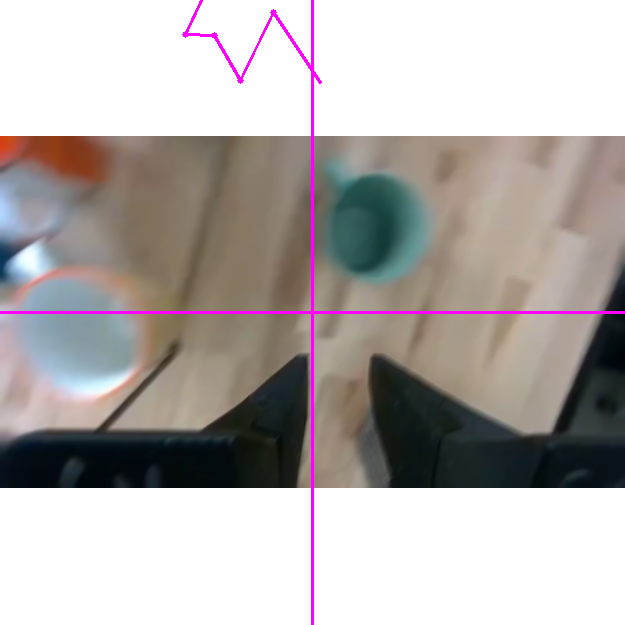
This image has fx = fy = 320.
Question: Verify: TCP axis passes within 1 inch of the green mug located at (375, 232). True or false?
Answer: False

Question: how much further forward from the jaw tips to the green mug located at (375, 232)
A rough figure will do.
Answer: 10 inches

